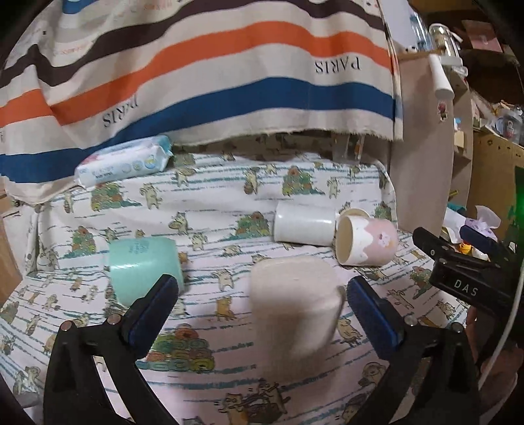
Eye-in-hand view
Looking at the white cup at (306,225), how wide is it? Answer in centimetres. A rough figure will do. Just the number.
7
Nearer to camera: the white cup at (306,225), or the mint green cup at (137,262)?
mint green cup
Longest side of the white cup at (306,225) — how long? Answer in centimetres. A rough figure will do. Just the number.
11
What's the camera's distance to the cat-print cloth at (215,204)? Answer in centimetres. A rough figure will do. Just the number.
38
